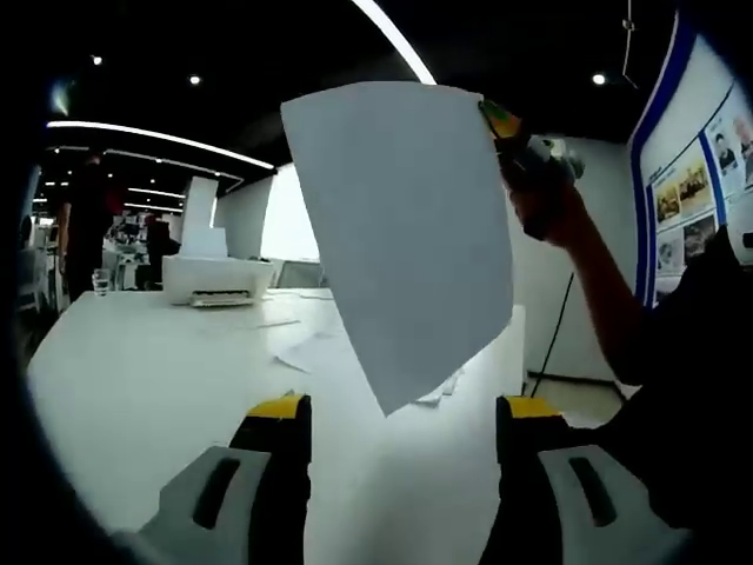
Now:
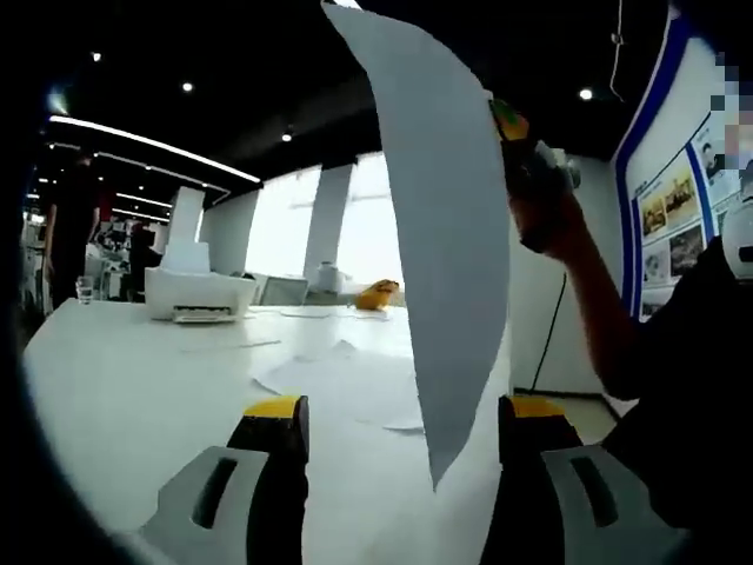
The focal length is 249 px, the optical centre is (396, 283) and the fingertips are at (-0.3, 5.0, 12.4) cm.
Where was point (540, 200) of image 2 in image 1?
[539, 191]
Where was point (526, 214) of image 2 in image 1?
[525, 205]
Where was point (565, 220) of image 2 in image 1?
[565, 209]
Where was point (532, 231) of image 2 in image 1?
[532, 219]
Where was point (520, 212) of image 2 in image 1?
[520, 203]
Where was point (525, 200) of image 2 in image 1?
[523, 192]
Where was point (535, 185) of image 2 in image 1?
[532, 178]
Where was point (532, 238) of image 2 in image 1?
[533, 226]
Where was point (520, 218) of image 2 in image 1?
[520, 209]
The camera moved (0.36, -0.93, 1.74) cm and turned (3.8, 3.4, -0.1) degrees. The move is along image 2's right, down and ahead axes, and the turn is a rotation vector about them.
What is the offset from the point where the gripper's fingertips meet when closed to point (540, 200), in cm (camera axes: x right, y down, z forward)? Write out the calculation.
Match in image 1: (539, 191)
Lens distortion: too large to triangulate
Depth by eye ≈ 23.4 cm
Right of the camera ≈ 16.2 cm
Down from the camera ≈ -9.2 cm
From the fingertips = (right, down, depth) - fingertips = (16.2, -9.2, 23.4) - (-0.3, 5.0, 12.4) = (16.5, -14.2, 11.0) cm
Is that point where the fingertips would close? no
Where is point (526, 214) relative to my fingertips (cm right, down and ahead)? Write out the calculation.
Match in image 1: (525, 205)
Lens distortion: too large to triangulate
Depth by eye ≈ 24.6 cm
Right of the camera ≈ 14.7 cm
Down from the camera ≈ -7.7 cm
From the fingertips = (right, down, depth) - fingertips = (14.7, -7.7, 24.6) - (-0.3, 5.0, 12.4) = (15.0, -12.7, 12.2) cm
Is that point where the fingertips would close? no
